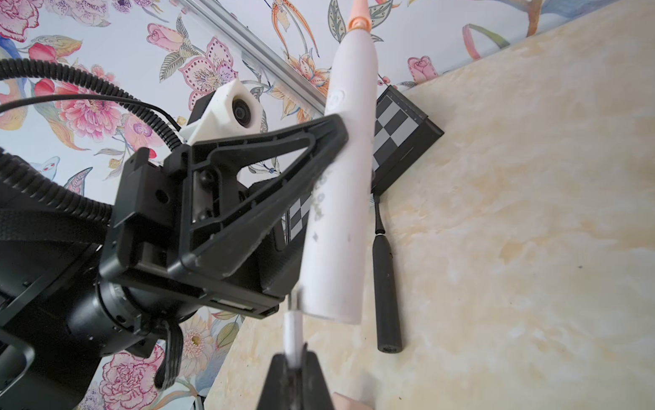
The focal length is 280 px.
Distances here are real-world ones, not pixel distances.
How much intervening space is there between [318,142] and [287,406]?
0.276ft

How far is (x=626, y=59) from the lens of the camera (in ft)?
0.922

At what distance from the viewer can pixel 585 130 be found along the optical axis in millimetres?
277

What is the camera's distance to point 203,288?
0.112 metres

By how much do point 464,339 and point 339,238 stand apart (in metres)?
0.220

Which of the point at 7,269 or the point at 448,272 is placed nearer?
the point at 7,269

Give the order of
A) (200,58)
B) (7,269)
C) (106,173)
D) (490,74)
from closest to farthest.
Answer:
(7,269) < (490,74) < (106,173) < (200,58)

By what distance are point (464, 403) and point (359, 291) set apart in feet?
0.679

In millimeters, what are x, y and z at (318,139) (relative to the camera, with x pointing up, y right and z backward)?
(25, -5, -114)

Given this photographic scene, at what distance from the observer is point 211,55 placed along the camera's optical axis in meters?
0.627

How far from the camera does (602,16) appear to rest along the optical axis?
319mm

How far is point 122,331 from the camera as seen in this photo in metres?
0.135

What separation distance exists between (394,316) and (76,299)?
0.272 meters

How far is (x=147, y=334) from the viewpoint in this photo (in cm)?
13.6

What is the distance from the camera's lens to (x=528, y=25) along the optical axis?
0.393 m

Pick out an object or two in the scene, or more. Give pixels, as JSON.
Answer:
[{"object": "charging cable", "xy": [292, 332]}]

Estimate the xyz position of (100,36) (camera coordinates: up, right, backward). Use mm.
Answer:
(314, -456, -517)

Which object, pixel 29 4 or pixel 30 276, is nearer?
pixel 30 276
